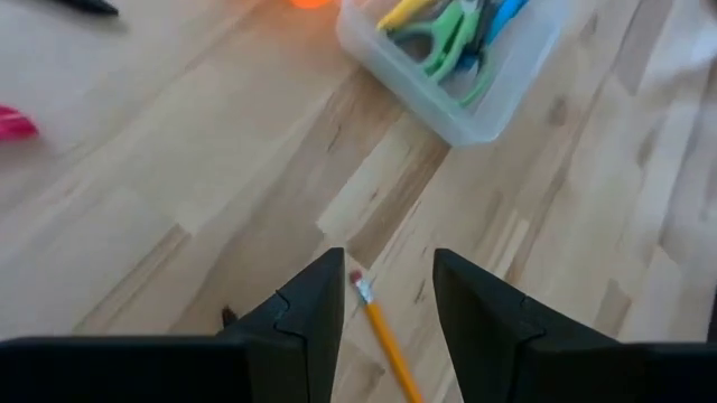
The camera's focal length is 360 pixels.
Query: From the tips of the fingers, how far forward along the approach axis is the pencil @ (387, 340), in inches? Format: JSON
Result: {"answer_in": 3.1}
